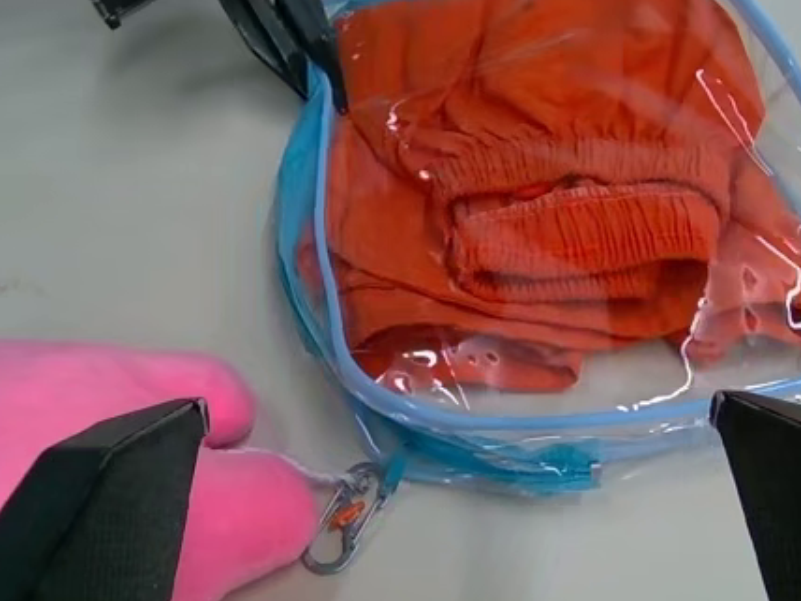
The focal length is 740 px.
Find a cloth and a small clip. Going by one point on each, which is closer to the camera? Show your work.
Cloth: at (553, 193), depth ≈ 25.1 cm
Small clip: at (362, 497), depth ≈ 22.4 cm
Comparison: 22.4 < 25.1
Closer: small clip
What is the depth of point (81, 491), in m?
0.07
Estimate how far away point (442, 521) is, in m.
0.23
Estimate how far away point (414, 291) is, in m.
0.24
